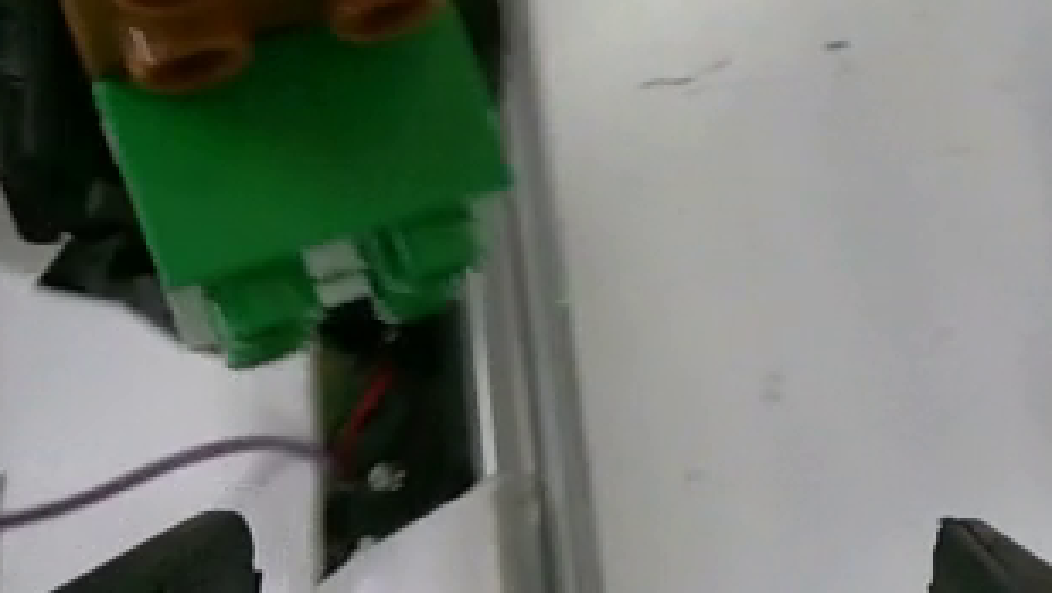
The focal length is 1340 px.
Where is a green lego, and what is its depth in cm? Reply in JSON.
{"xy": [318, 178], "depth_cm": 10.7}
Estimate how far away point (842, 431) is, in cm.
37.4
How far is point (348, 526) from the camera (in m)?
0.55
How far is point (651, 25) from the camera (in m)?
0.47
